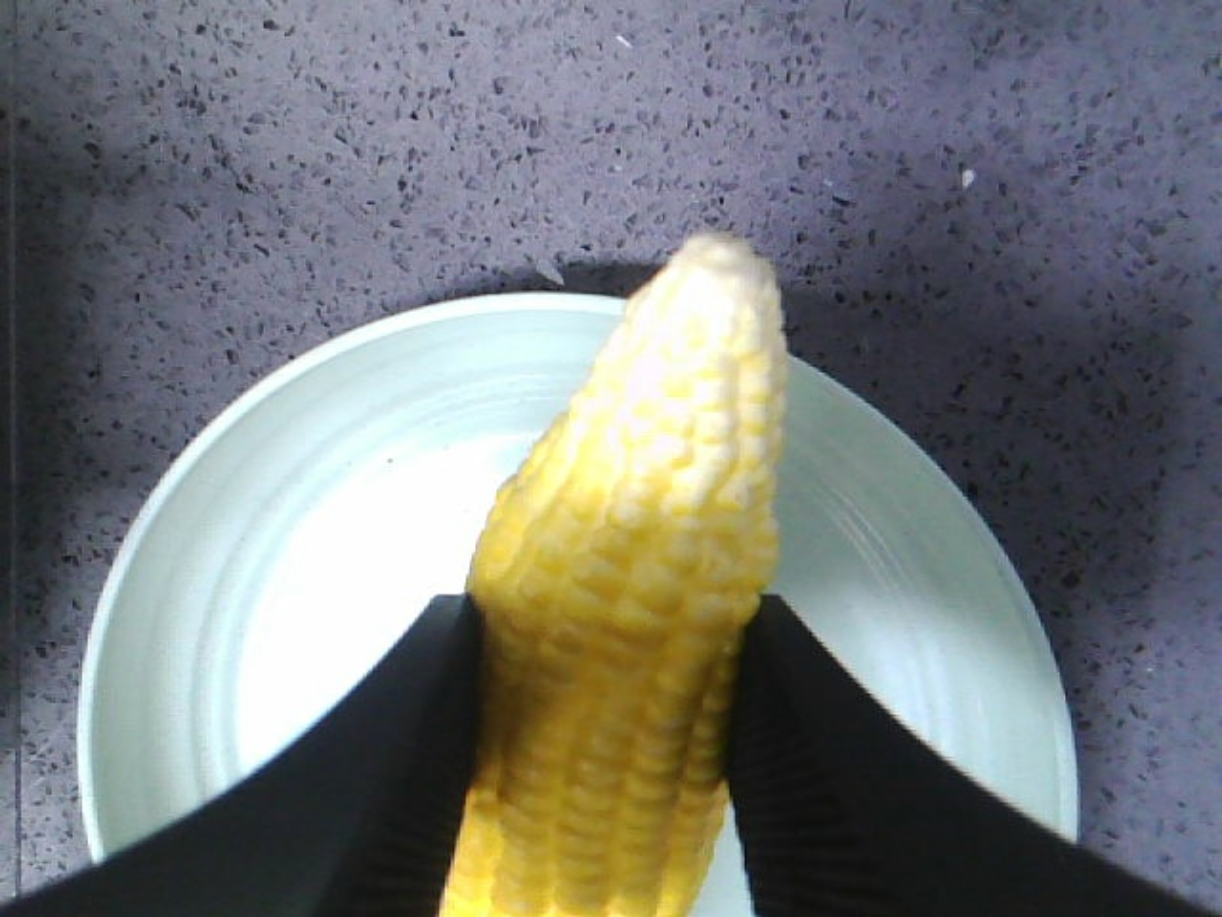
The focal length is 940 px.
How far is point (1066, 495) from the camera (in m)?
0.196
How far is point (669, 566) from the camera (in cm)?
10.5
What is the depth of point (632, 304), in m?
0.115
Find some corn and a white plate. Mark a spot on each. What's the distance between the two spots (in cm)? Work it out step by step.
Corn: at (625, 553), depth: about 10.5 cm
White plate: at (329, 501), depth: about 20.3 cm
Gap in the image plane: about 6.2 cm
Depth gap = 20.3 - 10.5 = 9.8 cm
Straight-line distance = sqrt(gap in the image plane^2 + depth gap^2) = sqrt(6.2^2 + 9.8^2) = 11.6 cm
